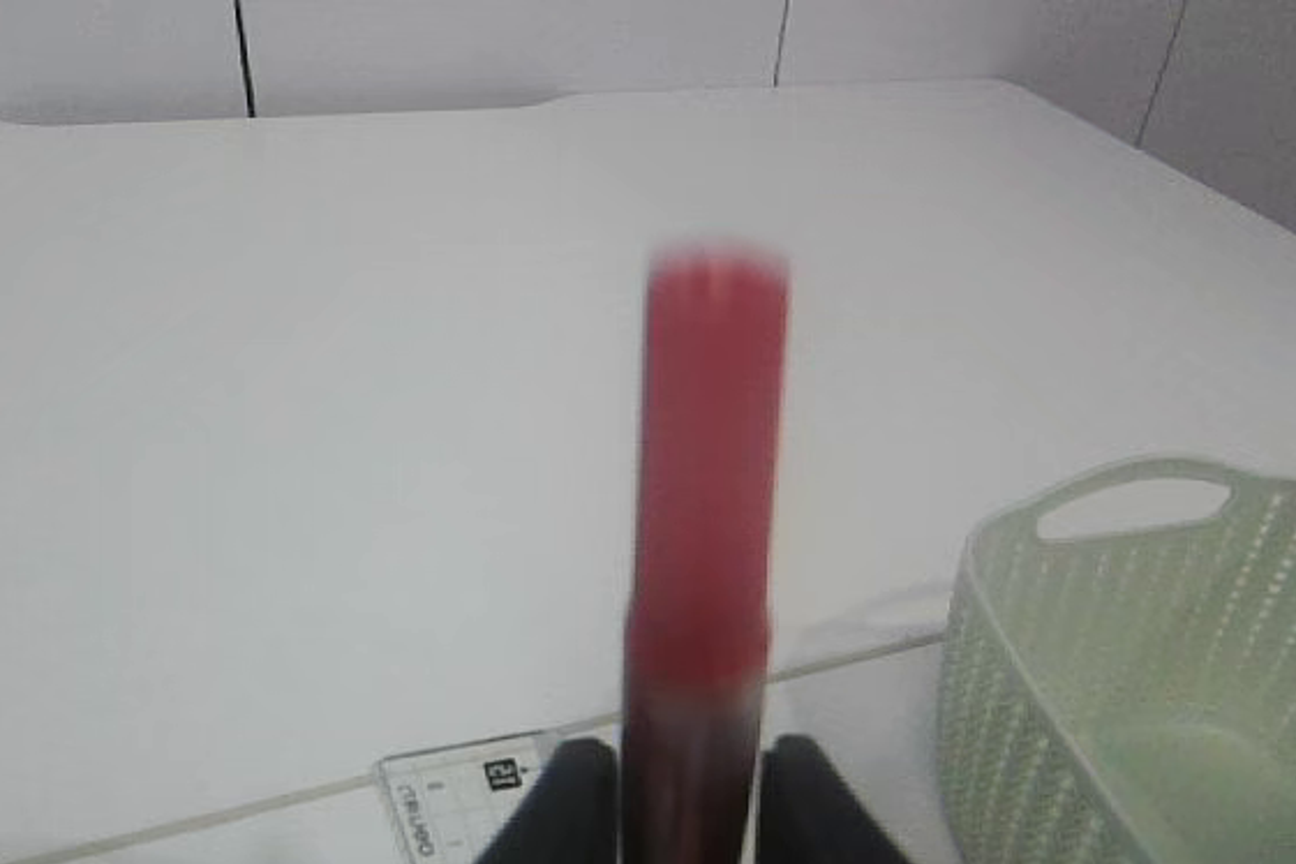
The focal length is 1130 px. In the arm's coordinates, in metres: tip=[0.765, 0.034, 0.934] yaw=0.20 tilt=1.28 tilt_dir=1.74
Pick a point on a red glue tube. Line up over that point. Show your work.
Red glue tube: at (703, 578)
Spot straight below the gripper: (690, 814)
Error right in the picture ≈ -0.003 m
Error up in the picture ≈ 0.000 m
Picture right, in the arm's axes = (cos(yaw), sin(yaw)) = (cos(0.20), sin(0.20)) = (0.980, 0.199)
Picture up, in the arm's axes = (-sin(yaw), cos(yaw)) = (-0.199, 0.980)
Move = error right × picture right + error up × picture up = -0.003 × (0.980, 0.199) + 0.000 × (-0.199, 0.980) = (-0.003, -0.001) m
Goal = tip + move = (0.765, 0.034) + (-0.003, -0.001) = (0.762, 0.033) m
Distance to move = √((-0.003)² + (-0.001)²) = 0.003 m
Lined up before the move (within 0.02 m)? 0.003 < 0.02, so yes
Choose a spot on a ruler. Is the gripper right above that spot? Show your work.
Ruler: at (470, 798)
Spot straight below the gripper: (690, 814)
Error right in the picture ≈ -0.043 m
Error up in the picture ≈ 0.143 m
Picture right, in the arm's axes = (cos(yaw), sin(yaw)) = (cos(0.20), sin(0.20)) = (0.980, 0.199)
Picture up, in the arm's axes = (-sin(yaw), cos(yaw)) = (-0.199, 0.980)
Move = error right × picture right + error up × picture up = -0.043 × (0.980, 0.199) + 0.143 × (-0.199, 0.980) = (-0.071, 0.132) m
Goal = tip + move = (0.765, 0.034) + (-0.071, 0.132) = (0.694, 0.166) m
Distance to move = √((-0.071)² + 0.132²) = 0.150 m
Lined up (within 0.02 m)? 0.150 ≥ 0.02, so no
